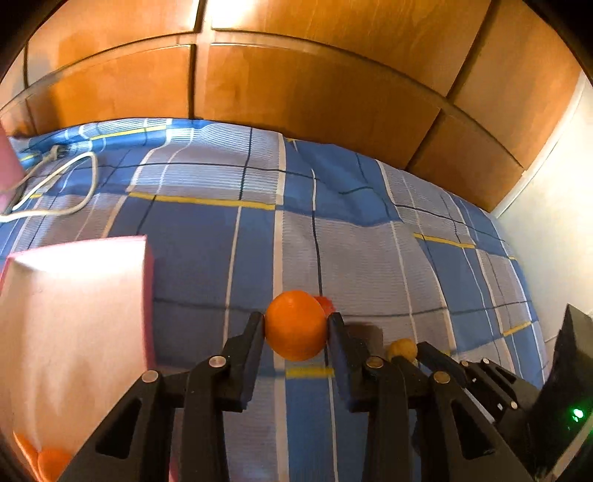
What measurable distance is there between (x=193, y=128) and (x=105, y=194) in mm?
163

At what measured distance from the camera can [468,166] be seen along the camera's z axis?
35.4 cm

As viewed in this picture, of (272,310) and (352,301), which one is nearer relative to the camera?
(272,310)

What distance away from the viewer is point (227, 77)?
22.7 centimetres

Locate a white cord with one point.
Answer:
[48,180]

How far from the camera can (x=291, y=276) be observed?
195mm

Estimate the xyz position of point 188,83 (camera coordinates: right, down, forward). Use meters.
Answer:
(-0.149, -0.246, 0.223)

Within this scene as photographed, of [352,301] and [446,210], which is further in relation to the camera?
[446,210]

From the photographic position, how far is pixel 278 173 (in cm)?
23.9

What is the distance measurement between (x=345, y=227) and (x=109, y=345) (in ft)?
0.800

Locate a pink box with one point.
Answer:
[74,315]

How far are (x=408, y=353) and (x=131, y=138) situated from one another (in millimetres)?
438

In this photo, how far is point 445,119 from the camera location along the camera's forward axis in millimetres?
276

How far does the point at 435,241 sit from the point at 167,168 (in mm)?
357

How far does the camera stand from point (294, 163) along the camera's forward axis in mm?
252

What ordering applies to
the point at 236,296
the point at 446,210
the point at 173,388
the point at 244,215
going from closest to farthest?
the point at 173,388, the point at 236,296, the point at 244,215, the point at 446,210

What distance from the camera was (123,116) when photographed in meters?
0.228

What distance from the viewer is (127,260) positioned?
13.3 centimetres

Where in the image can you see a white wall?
(556,223)

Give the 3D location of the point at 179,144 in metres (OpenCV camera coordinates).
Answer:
(-0.158, -0.158, 0.258)
